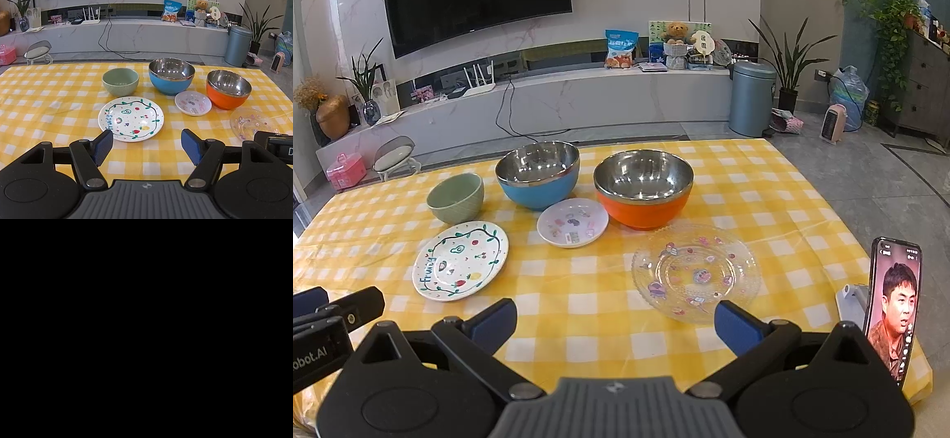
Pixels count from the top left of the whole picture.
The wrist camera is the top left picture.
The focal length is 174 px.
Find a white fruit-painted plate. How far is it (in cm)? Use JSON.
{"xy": [131, 119], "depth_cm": 36.8}
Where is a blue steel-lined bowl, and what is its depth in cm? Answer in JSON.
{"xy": [171, 79], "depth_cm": 39.5}
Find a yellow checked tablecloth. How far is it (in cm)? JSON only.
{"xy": [37, 99], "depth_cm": 41.2}
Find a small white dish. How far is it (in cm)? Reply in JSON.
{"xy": [193, 103], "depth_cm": 42.4}
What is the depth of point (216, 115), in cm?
39.1
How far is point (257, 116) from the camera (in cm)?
38.7
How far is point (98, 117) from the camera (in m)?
0.357
